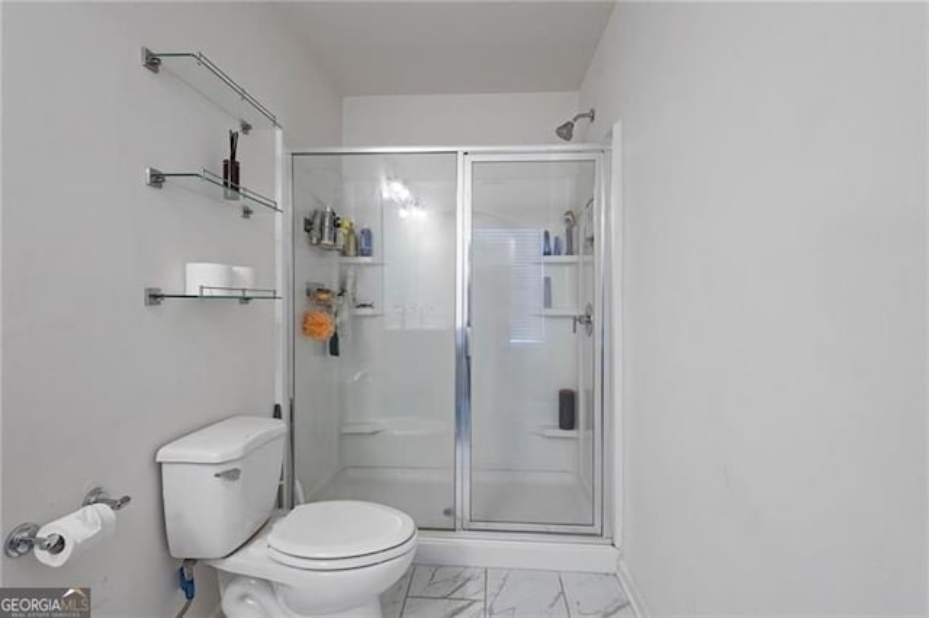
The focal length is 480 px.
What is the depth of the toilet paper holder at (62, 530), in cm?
97.2
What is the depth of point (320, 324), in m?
2.318
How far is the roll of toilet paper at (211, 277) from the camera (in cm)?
146.4
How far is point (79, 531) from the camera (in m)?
1.012
